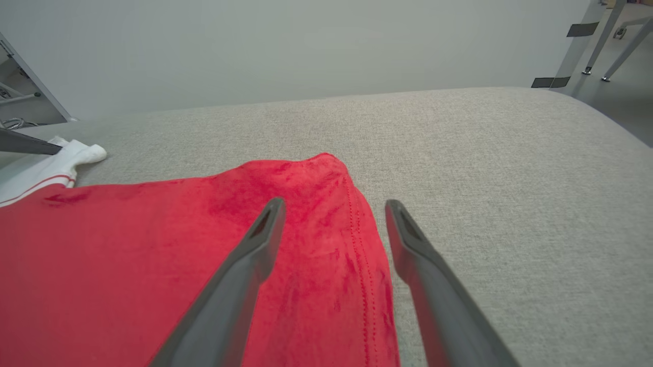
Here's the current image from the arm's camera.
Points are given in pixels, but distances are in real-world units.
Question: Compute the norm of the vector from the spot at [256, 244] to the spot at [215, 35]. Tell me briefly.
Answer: Best guess: 537mm.

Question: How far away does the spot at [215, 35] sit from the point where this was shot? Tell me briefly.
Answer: It's roughly 477mm from the lens.

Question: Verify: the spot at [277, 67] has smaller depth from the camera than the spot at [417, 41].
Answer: no

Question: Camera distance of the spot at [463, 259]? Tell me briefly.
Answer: Roughly 149mm from the viewpoint.

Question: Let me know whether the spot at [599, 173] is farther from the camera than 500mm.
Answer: no

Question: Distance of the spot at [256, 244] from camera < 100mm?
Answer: yes

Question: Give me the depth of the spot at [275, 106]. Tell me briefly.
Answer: Depth: 336mm.

